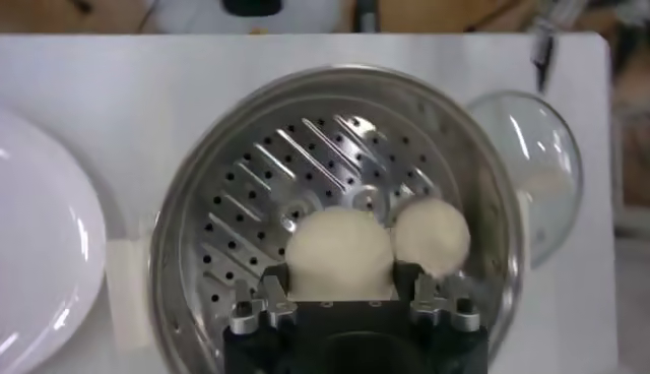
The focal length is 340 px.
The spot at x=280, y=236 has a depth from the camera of 0.308 m.
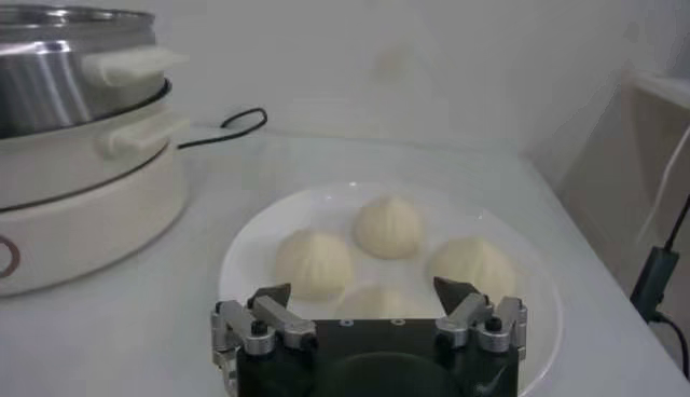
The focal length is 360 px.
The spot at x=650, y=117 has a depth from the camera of 0.582 m.
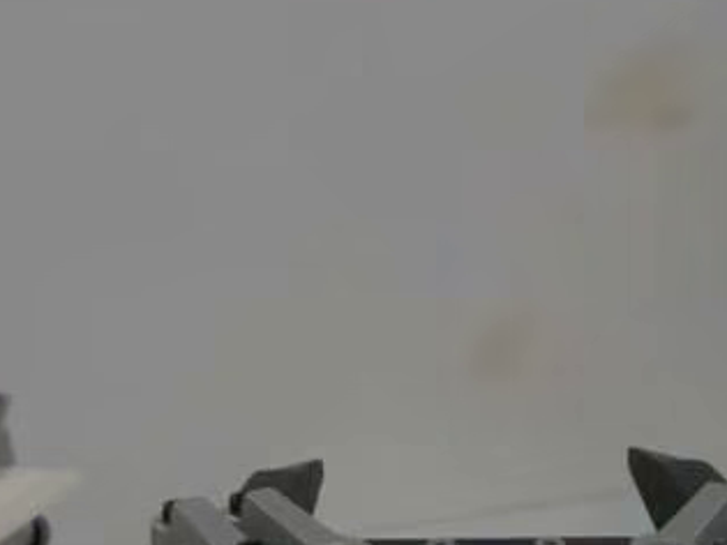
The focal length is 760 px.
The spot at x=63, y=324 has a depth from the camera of 0.662 m.
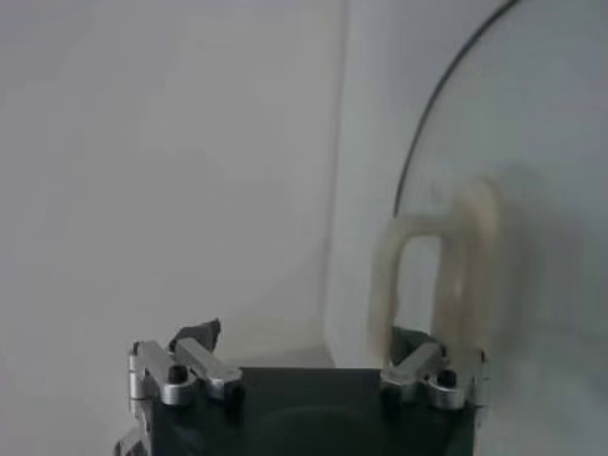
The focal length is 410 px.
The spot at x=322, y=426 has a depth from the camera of 0.131 m.
